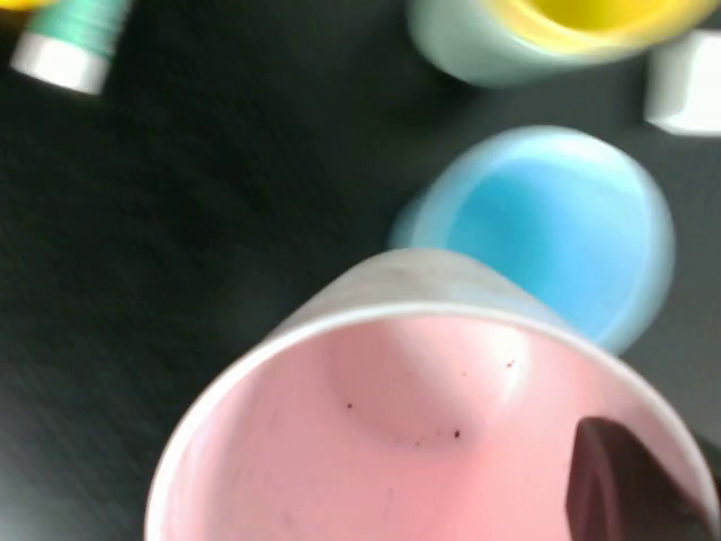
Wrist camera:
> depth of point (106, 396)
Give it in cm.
approx. 26.8 centimeters
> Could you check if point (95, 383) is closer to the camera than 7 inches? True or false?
false
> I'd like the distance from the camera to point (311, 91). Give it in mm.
approx. 272 millimeters
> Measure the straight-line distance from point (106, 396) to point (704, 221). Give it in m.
approx. 0.279 meters
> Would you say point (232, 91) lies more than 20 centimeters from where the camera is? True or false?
true
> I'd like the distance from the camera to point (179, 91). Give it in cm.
approx. 26.2 centimeters
